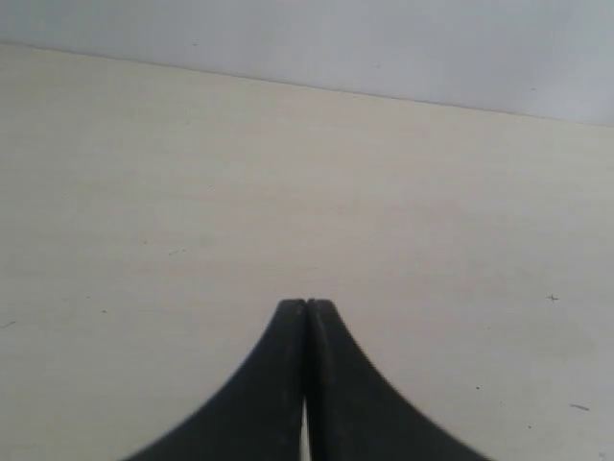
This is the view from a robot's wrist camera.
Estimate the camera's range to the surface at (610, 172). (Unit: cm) ~62.7 cm
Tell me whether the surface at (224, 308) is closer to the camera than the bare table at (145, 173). Yes
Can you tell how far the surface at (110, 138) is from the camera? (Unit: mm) ~480 mm
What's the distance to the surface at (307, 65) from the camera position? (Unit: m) ~0.662 m
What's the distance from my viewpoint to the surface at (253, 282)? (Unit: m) ~0.362 m
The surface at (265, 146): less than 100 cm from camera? Yes
